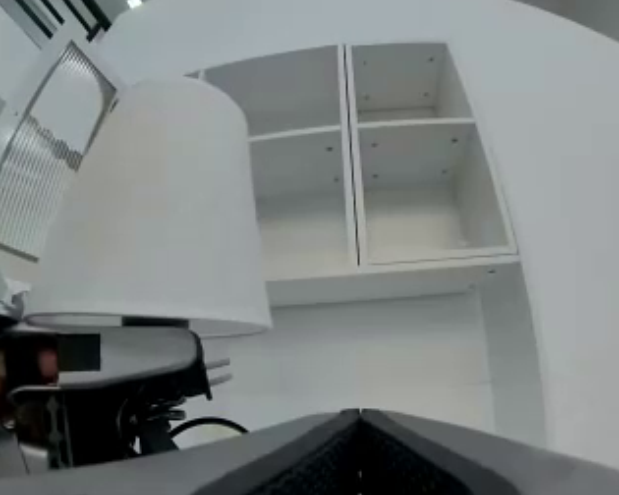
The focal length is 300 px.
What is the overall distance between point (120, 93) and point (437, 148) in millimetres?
967

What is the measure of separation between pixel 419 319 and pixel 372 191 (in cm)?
38.6

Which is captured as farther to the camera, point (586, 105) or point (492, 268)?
point (586, 105)

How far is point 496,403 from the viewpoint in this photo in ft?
1.828

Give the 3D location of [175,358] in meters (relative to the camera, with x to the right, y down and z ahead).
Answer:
(-0.076, 0.060, 0.156)

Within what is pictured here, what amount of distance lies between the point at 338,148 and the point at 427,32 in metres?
0.881

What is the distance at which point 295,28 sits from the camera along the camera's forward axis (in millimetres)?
1225

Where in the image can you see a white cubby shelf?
(358, 162)

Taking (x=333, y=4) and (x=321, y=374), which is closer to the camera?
(x=321, y=374)

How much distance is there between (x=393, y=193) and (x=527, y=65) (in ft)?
2.793

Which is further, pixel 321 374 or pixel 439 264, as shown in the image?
pixel 321 374

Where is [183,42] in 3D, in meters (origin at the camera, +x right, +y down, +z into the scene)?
(-0.689, -1.083, 1.407)

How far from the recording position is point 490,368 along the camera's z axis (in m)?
0.599

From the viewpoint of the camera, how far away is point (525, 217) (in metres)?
0.722

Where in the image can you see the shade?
[152, 211]

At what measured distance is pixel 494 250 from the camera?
1.551 ft

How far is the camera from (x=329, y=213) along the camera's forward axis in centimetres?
85.0

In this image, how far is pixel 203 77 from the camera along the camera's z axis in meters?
0.842

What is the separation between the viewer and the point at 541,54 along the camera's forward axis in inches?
36.23
